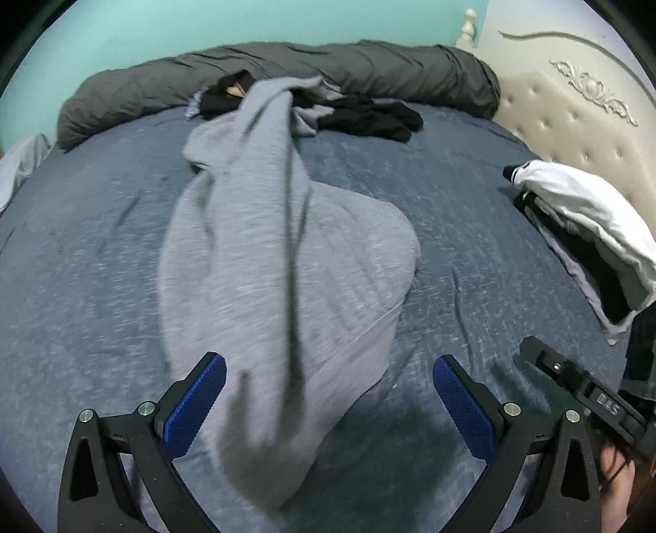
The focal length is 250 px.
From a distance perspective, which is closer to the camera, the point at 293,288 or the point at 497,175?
the point at 293,288

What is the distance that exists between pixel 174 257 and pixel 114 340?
0.11 meters

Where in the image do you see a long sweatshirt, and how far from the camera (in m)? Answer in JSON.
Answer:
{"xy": [263, 263], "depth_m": 0.176}

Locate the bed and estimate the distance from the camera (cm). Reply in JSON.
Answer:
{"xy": [472, 230], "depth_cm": 33.2}

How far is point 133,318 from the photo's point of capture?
0.650 feet

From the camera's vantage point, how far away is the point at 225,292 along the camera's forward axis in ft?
0.53

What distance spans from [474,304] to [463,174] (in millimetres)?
322

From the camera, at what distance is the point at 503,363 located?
21.3 cm

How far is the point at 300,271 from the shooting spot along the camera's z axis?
0.23 meters

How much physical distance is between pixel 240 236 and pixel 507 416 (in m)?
0.20

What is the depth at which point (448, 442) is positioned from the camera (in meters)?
0.17

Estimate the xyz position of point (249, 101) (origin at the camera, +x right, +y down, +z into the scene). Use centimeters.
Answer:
(-14.8, -33.5, 37.1)

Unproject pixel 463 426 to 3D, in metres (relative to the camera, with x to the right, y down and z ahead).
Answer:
(0.052, 0.056, 0.075)

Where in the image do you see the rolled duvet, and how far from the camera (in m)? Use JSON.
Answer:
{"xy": [287, 74], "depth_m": 0.576}

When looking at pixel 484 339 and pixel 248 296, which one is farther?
pixel 484 339

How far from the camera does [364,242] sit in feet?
0.84

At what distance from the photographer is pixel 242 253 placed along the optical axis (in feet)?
0.58

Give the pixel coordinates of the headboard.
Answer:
(574,123)

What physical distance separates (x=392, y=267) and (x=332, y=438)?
0.520 ft

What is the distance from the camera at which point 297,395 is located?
0.18m

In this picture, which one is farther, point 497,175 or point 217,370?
point 497,175
